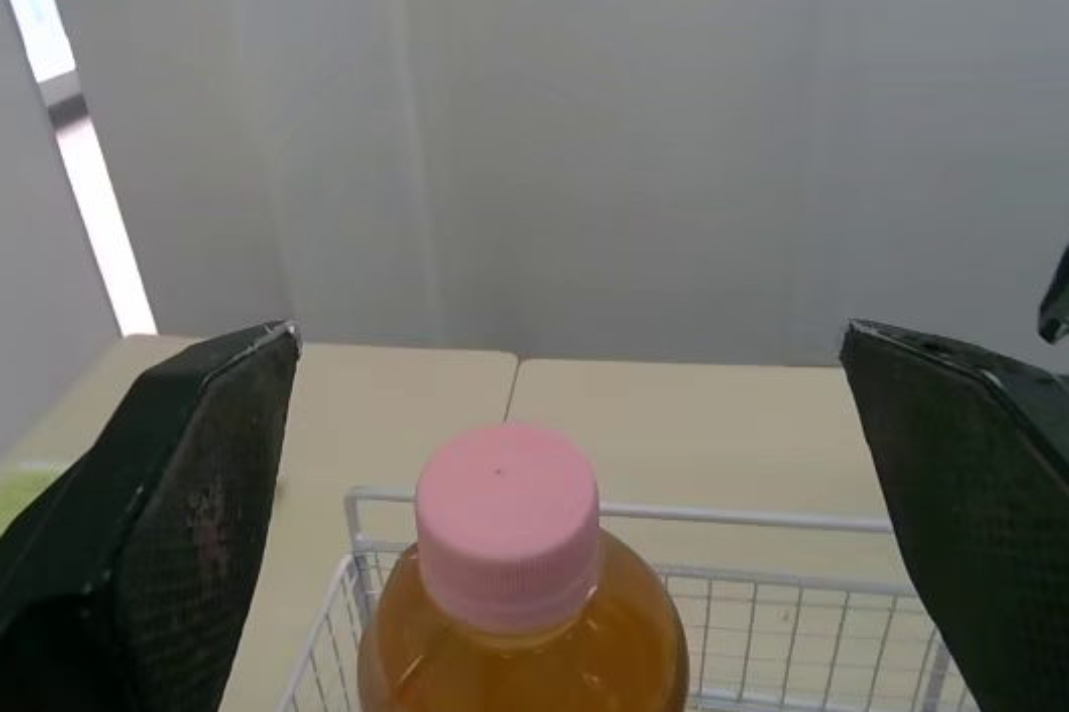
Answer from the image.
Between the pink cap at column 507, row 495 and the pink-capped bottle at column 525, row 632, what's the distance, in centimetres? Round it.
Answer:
Just about 2 centimetres.
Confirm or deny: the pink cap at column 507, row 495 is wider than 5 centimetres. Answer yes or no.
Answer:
no
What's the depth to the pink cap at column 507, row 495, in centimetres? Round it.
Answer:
It's roughly 12 centimetres from the lens.
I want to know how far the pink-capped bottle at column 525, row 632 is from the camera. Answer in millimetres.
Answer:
Maybe 114 millimetres.
